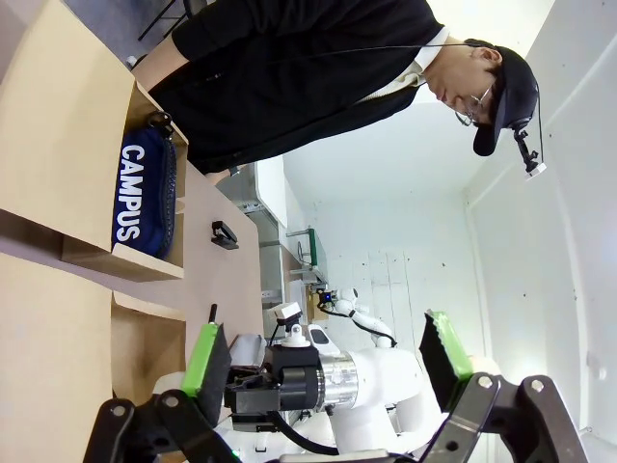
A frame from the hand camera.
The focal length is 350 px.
Prompt: Tell me the distance from the camera to pixel column 193, row 324.
Response: approx. 27.2 in

Prompt: Report the depth difference of pixel column 362, row 83 with respect to pixel column 402, row 374.
Response: approx. 5.1 in

Prompt: How far off is pixel column 201, row 26 from whoever took this picture?
Response: approx. 19.9 in

Prompt: So is pixel column 287, row 339 further from the camera than 9.1 in, would you say?
Response: yes

Prompt: Please determine whether pixel column 576, row 203 is closer to the camera than pixel column 594, row 121.
Response: no

Prompt: If I drew a straight line from pixel column 362, row 83 to pixel column 402, row 374, how long would it be?
Response: approx. 20.4 in

